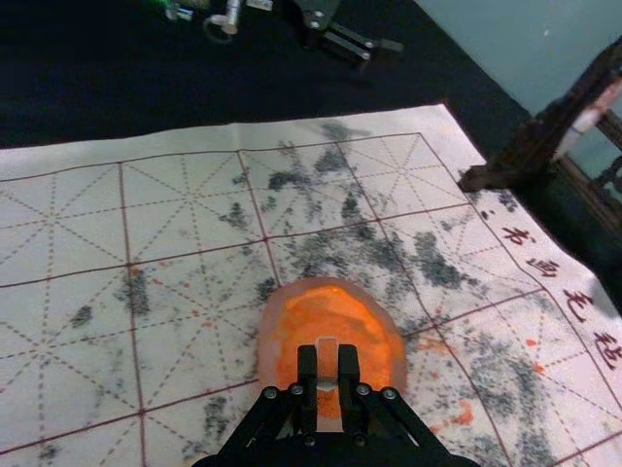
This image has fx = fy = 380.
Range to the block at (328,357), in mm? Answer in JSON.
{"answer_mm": 152}

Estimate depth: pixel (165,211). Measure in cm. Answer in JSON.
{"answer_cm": 29.6}

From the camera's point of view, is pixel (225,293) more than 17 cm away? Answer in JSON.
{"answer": true}

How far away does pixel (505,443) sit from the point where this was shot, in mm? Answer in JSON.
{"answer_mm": 229}

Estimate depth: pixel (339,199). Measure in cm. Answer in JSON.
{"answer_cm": 33.2}

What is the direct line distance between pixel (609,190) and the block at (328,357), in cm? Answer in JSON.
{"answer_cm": 27.2}

